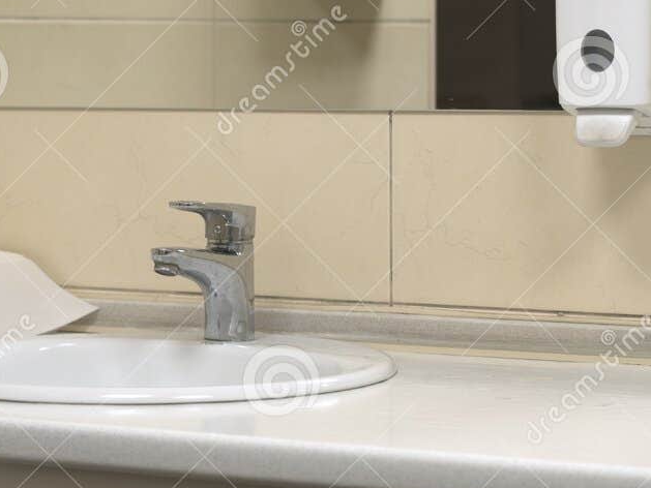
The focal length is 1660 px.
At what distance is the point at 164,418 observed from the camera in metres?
1.40

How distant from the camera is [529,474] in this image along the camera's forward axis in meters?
1.22

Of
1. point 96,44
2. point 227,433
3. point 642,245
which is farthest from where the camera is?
point 96,44

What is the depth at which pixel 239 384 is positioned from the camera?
1.72 metres

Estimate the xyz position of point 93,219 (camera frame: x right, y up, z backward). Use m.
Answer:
(-0.27, 0.03, -1.98)

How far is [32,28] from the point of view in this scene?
6.63ft

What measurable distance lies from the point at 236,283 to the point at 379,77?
0.89 ft

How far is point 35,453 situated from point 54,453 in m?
0.02

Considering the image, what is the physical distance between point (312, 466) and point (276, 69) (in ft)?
2.23

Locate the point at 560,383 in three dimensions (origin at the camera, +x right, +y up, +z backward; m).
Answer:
(0.22, -0.13, -1.57)

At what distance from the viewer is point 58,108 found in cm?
201

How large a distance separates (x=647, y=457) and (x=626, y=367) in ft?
1.41

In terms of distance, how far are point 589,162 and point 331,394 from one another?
0.39 meters

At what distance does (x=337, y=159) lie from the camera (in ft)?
6.00

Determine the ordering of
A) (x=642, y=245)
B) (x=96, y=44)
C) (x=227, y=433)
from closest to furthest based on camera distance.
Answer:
(x=227, y=433) → (x=642, y=245) → (x=96, y=44)

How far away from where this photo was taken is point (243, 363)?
1.74 m

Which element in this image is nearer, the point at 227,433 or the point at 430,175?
the point at 227,433

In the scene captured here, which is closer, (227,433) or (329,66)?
(227,433)

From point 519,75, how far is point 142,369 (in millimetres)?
513

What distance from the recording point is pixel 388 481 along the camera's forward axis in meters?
1.27

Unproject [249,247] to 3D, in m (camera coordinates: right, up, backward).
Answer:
(-0.08, 0.00, -1.79)

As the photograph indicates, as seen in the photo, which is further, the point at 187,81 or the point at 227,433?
the point at 187,81

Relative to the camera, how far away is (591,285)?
66.9 inches
